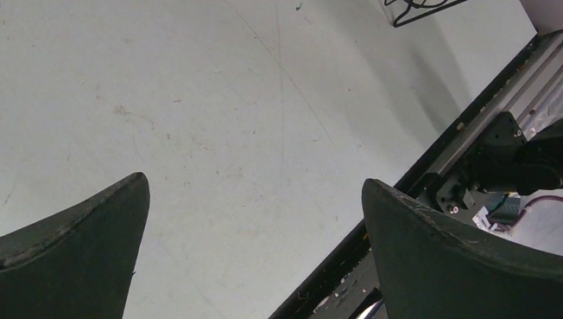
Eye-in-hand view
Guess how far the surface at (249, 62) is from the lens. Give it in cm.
40.4 cm.

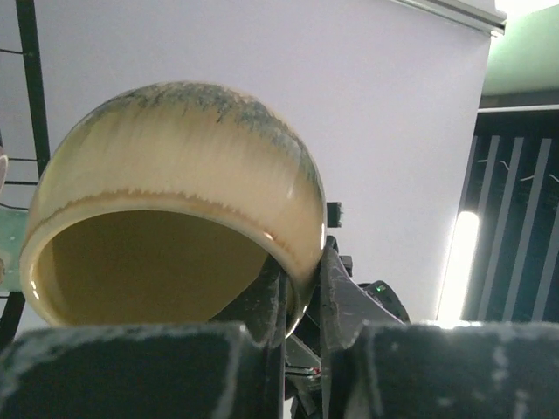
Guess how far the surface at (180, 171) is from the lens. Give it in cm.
9.9 cm.

